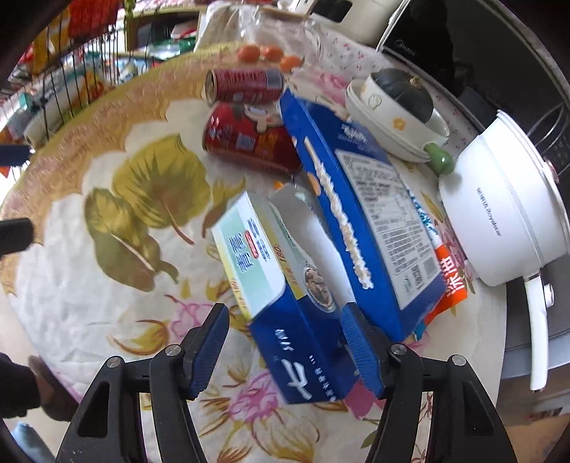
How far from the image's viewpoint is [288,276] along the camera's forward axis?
0.10m

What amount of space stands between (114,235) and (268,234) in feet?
0.40

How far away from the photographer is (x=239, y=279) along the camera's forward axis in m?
0.12

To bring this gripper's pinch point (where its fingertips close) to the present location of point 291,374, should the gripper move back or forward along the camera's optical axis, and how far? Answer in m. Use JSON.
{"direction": "back", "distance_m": 0.025}

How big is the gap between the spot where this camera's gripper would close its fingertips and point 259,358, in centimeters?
3.8

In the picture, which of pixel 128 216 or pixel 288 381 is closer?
pixel 288 381

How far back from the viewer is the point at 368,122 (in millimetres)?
239

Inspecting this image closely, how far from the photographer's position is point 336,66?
335 millimetres

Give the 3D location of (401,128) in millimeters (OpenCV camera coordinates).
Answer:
(146, -156, 220)

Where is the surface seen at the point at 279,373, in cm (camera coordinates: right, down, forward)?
(-0.4, 6.9, 10.9)

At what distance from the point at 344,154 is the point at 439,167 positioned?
0.19 m

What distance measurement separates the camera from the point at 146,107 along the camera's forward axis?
0.605 feet

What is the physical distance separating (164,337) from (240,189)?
5.05 inches

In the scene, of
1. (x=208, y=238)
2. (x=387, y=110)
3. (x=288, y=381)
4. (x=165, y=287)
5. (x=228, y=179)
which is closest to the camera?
(x=288, y=381)

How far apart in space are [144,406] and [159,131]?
24.3cm

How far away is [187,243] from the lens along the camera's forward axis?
0.477 ft

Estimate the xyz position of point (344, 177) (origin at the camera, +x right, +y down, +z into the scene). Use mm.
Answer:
(30, -37, 105)

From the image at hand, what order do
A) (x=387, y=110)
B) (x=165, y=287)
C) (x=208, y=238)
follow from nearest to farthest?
(x=165, y=287), (x=208, y=238), (x=387, y=110)

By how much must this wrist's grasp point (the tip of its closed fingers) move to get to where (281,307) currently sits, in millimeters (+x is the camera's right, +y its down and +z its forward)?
(-3, -9, -24)

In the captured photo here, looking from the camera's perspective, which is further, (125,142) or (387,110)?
(387,110)

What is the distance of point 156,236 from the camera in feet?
0.46

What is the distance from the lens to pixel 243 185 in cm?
17.8

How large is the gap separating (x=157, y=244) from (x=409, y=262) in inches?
6.45

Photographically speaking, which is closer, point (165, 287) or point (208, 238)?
point (165, 287)

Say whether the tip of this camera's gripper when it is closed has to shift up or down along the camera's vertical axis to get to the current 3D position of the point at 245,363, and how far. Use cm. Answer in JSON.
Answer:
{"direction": "down", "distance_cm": 3.6}

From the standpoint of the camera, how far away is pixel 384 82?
0.21 metres

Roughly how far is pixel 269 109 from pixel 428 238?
232 mm
